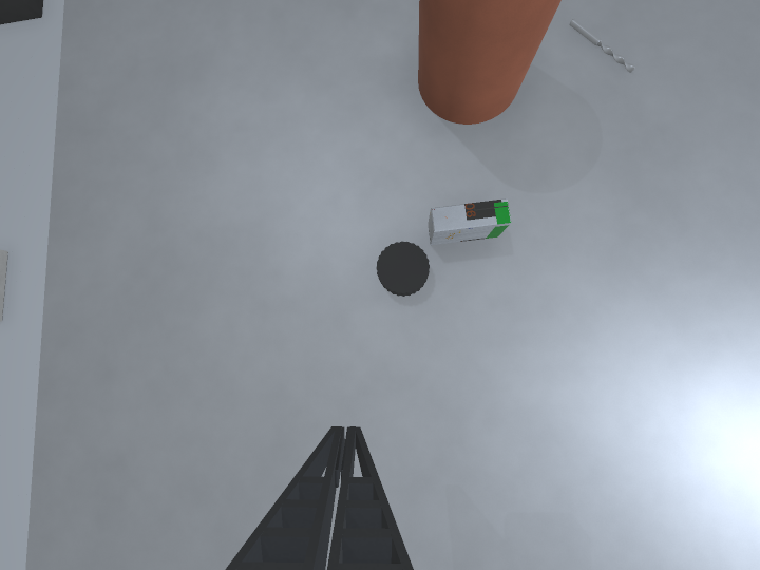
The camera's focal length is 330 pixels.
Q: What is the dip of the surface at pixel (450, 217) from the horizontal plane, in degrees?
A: 0
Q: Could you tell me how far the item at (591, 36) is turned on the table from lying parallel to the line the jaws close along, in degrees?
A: 48
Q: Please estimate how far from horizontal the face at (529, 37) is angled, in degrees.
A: 89
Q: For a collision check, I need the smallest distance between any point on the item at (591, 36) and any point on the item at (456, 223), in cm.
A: 18
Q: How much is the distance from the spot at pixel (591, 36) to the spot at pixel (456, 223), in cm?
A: 24
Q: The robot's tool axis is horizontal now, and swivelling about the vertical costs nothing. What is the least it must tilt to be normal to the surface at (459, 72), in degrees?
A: 1
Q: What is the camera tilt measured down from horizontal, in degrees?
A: 80
